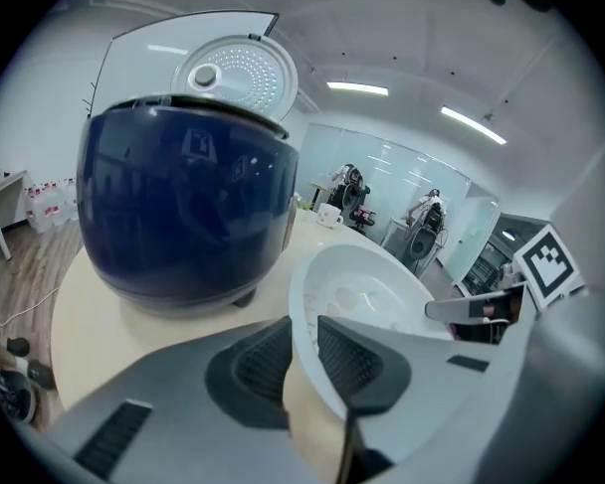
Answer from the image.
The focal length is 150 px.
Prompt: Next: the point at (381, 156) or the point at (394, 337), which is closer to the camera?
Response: the point at (394, 337)

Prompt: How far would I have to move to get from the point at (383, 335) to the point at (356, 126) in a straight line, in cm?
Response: 449 cm

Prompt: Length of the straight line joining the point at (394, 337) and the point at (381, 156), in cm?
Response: 411 cm

